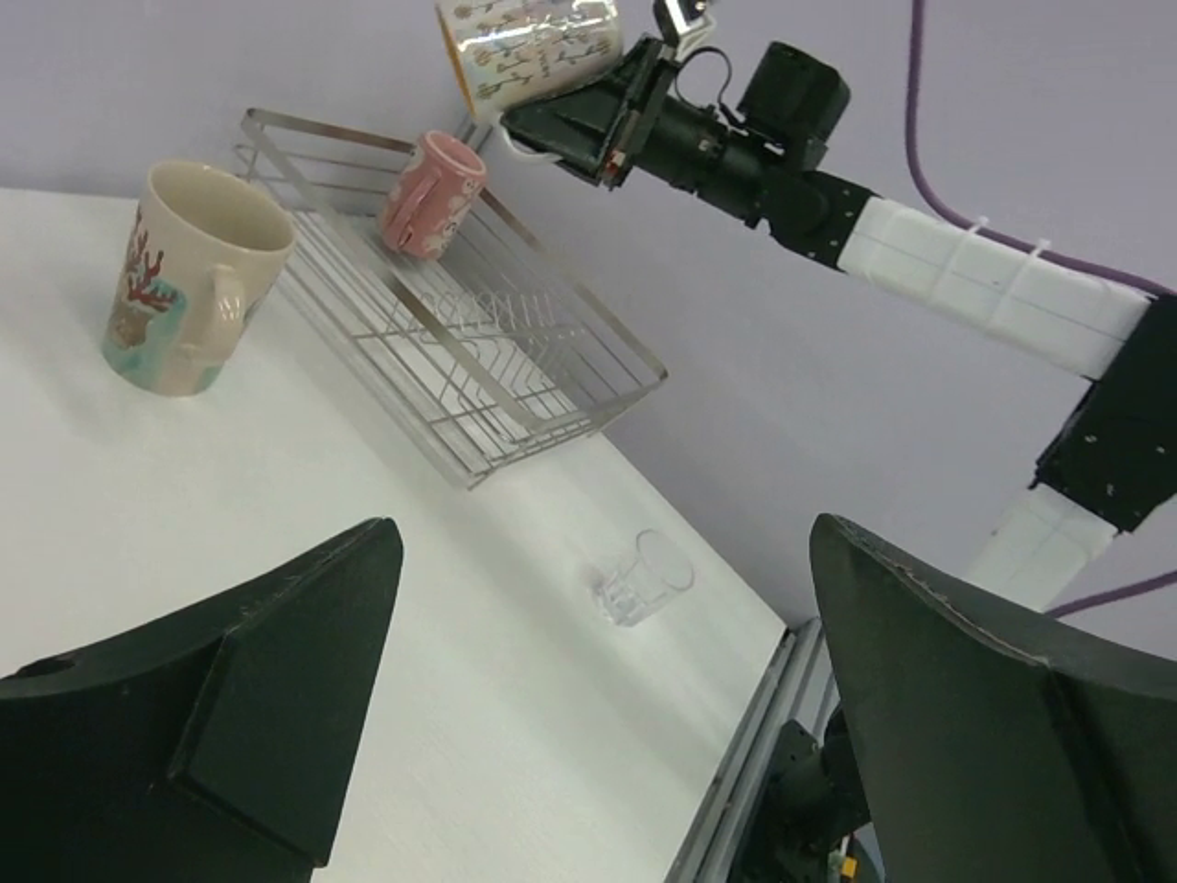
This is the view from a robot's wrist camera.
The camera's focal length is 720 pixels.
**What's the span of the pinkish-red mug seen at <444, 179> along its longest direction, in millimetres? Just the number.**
143

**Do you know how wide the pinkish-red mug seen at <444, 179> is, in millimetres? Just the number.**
79

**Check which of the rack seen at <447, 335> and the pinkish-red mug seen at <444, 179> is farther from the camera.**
pinkish-red mug

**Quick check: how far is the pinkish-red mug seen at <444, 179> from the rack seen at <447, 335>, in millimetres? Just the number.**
288

